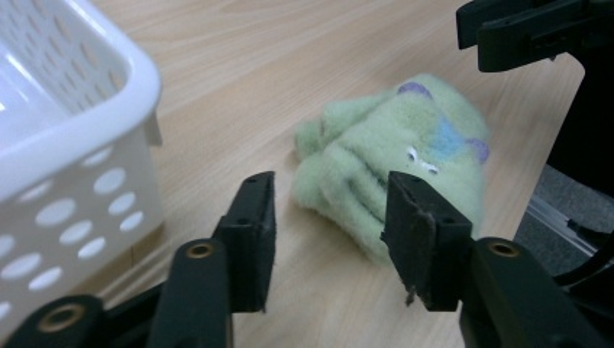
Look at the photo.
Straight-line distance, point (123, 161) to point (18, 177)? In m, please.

I'd say 0.033 m.

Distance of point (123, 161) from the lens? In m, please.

Close to 0.090 m.

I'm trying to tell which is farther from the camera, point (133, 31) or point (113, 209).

My answer is point (133, 31).

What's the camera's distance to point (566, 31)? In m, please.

Approximately 0.143 m.

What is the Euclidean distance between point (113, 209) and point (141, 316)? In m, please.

Just about 0.051 m.

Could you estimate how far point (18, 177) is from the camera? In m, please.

Estimated at 0.057 m.

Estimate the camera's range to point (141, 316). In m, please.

Roughly 0.065 m from the viewpoint.

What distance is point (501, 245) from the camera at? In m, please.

I'd say 0.069 m.

